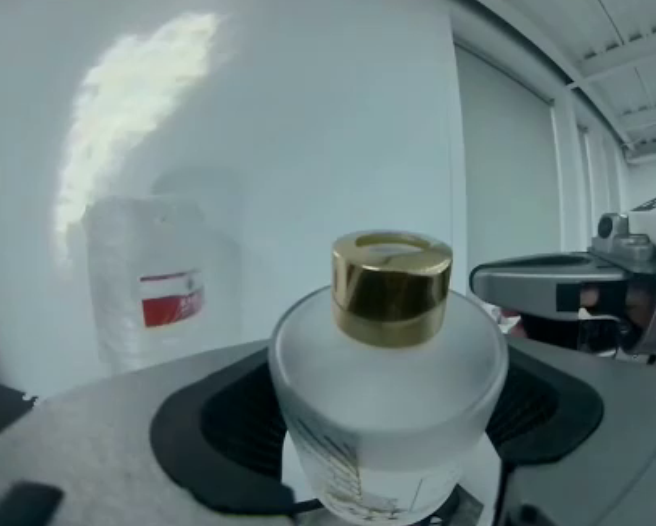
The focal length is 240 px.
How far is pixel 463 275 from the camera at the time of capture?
99.0cm

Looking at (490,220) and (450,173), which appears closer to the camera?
(450,173)

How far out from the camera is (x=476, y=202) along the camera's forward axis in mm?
1169

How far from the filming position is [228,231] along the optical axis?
0.731 metres

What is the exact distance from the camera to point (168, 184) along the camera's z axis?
2.181 feet

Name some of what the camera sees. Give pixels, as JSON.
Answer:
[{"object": "water jug", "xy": [165, 294]}, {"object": "gold cap", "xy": [394, 288]}, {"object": "small container", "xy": [386, 413]}]

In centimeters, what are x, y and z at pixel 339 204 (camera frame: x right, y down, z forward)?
(3.5, -19.9, 81.0)

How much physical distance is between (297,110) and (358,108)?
23.3 cm

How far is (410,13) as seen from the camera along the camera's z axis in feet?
2.518

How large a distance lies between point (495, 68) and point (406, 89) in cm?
117.8

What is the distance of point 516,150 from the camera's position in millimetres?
1263

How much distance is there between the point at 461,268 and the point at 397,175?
51.8 cm

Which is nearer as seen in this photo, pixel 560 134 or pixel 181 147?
pixel 181 147

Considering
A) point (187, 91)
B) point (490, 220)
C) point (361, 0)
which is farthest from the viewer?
point (490, 220)

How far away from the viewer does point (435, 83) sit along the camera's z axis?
85.2 cm

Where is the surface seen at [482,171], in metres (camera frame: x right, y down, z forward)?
(0.906, -0.523, 1.170)

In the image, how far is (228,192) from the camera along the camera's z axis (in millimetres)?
716

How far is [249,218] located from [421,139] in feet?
2.420
